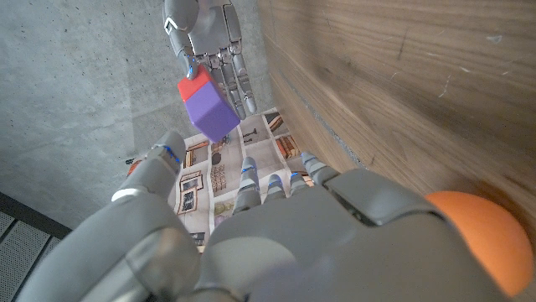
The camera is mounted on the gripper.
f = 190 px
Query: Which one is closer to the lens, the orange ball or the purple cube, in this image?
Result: That's the orange ball.
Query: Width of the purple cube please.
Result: 55 mm
